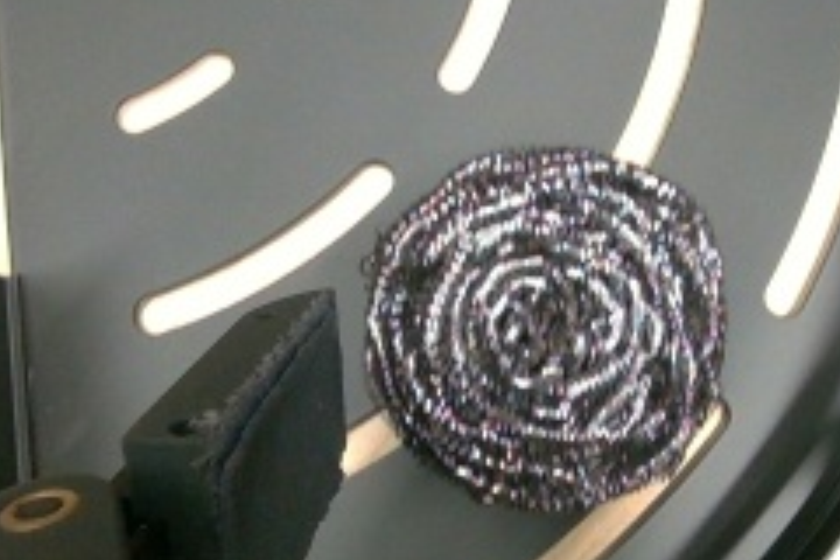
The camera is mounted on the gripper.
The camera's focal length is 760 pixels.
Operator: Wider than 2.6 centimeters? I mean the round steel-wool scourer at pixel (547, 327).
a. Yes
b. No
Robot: a. Yes
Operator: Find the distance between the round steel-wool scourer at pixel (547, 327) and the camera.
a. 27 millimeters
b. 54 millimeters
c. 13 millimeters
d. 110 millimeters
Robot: d. 110 millimeters
